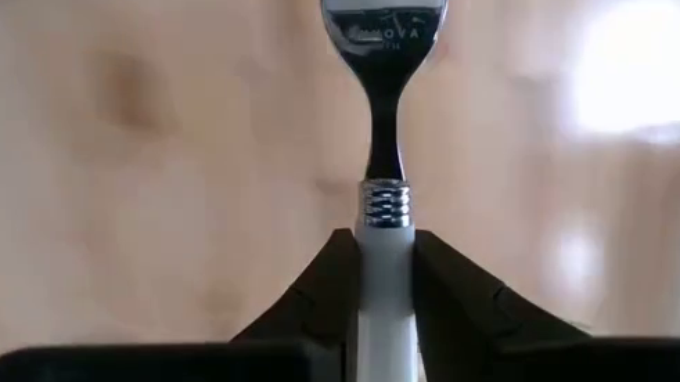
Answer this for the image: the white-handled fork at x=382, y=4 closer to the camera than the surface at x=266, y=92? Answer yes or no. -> Yes
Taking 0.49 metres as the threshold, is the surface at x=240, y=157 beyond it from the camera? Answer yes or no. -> No
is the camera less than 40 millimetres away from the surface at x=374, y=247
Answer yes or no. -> No
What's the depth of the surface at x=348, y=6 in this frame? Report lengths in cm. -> I'd say 9.1 centimetres.
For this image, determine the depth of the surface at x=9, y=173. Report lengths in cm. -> It's about 17.1 centimetres away.
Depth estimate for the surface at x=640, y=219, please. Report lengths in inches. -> 12.5 inches or so.
